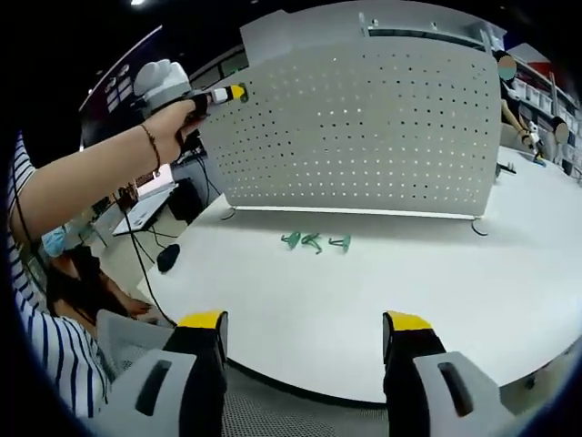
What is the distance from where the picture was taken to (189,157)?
91.99 inches

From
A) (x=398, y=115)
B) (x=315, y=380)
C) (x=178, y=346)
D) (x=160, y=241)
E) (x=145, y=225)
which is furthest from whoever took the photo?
(x=160, y=241)

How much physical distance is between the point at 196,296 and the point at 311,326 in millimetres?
248

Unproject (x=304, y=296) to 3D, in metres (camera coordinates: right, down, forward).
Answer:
(0.003, 0.117, 0.296)

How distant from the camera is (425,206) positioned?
358mm

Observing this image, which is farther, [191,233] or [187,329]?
[191,233]

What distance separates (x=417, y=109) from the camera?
0.248m

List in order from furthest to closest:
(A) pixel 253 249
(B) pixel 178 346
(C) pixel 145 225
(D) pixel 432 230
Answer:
(C) pixel 145 225 → (A) pixel 253 249 → (D) pixel 432 230 → (B) pixel 178 346

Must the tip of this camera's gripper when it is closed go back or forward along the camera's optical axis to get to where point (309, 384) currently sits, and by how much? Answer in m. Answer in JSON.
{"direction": "forward", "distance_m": 0.052}

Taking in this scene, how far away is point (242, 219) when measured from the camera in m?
0.531

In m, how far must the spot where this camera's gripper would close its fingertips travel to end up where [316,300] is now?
0.171

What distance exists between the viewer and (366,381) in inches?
6.55

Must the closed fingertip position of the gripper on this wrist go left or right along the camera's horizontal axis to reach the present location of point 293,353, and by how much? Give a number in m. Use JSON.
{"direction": "left", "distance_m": 0.024}

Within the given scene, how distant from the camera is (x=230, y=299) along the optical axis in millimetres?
317

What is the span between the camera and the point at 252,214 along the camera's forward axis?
0.542m

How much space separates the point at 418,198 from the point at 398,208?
2.12 inches

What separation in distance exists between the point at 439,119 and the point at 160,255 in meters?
0.726

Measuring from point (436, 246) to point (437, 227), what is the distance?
0.195ft

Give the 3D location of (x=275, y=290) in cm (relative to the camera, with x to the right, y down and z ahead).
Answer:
(-4.6, 11.6, 31.6)

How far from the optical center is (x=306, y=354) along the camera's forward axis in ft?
0.712

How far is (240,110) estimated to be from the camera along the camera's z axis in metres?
0.367

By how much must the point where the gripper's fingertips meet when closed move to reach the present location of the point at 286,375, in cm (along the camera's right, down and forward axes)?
(-3.2, 14.5, 6.8)

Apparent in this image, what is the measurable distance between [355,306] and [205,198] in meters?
2.772

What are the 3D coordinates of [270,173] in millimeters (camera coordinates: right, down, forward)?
(-78, -123, 456)

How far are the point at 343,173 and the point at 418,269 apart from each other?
242mm

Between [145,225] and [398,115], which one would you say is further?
[145,225]

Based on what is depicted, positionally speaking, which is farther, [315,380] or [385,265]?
[385,265]
